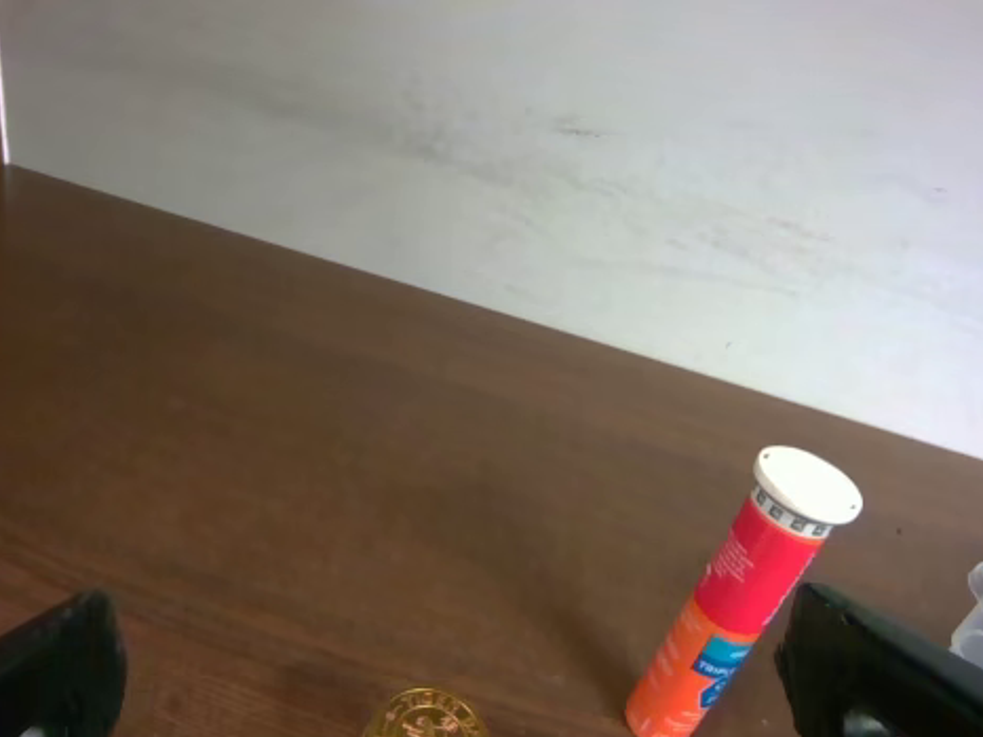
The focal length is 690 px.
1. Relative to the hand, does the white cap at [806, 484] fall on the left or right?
right
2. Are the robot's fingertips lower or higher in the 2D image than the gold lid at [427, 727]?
higher
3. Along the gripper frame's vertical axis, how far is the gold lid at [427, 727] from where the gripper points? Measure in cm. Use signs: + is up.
-16.2
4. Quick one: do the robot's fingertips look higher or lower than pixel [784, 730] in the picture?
higher
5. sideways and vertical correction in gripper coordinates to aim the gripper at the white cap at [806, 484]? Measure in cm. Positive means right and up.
(10.9, -5.1)
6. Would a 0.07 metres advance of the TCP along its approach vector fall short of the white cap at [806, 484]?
yes
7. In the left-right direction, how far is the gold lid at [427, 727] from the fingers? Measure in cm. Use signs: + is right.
-1.2
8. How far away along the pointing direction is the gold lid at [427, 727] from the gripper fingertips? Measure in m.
0.105
